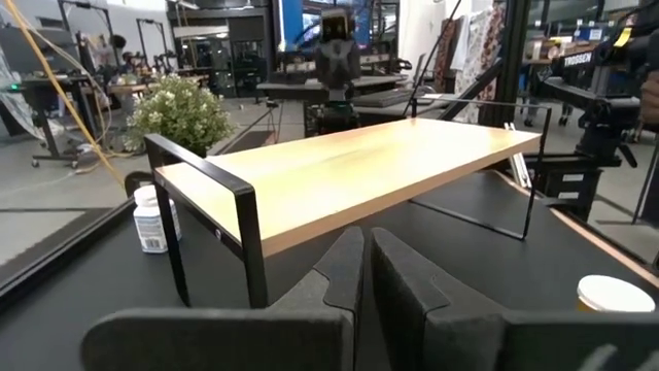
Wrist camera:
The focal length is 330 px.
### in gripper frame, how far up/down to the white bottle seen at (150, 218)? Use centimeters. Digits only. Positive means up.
-13.0

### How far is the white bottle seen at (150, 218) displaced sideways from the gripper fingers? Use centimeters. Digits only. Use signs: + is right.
-24.9

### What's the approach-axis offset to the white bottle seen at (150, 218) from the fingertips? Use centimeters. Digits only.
29.6

